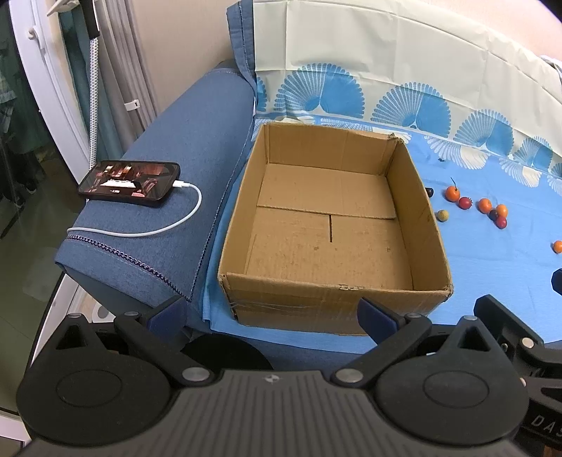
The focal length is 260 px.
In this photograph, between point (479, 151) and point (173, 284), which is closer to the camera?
point (173, 284)

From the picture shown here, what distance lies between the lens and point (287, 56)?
0.588 m

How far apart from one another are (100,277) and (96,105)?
1.925 feet

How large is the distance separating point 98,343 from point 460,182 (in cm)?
75.2

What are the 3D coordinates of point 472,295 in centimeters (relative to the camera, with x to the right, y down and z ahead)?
(36.6, 11.0, 37.0)

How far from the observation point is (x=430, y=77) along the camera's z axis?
557 millimetres

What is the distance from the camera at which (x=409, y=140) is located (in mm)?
632

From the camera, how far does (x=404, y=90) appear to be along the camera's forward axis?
0.604 m

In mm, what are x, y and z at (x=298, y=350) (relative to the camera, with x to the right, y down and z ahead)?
(35, 167, 352)

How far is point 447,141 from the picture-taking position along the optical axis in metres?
0.636

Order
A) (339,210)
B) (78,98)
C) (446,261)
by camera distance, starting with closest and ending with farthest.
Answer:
(446,261), (339,210), (78,98)

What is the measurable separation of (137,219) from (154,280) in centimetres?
8.0

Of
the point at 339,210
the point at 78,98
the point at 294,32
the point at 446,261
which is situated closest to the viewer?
the point at 446,261

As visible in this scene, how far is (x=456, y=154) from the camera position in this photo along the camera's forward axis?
613 mm

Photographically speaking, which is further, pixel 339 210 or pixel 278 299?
pixel 339 210

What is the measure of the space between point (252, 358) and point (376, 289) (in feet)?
0.696

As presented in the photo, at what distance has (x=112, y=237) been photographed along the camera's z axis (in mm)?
273

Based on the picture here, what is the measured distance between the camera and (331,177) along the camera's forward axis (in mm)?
524

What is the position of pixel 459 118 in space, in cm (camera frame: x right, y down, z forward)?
(58.5, -36.9, 61.0)

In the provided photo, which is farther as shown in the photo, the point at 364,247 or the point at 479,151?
the point at 479,151

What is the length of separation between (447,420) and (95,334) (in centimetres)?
10.4

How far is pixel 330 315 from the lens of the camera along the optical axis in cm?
31.3

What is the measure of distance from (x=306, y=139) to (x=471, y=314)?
45.9 centimetres
